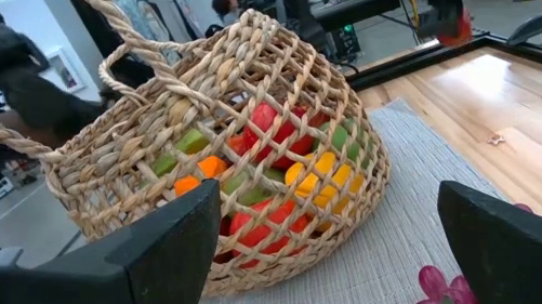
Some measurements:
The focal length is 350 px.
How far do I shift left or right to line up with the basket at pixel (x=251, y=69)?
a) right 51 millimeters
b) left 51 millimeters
b
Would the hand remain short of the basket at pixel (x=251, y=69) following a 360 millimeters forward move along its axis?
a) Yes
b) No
b
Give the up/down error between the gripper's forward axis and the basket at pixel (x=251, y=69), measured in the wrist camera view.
Up 6 millimeters.
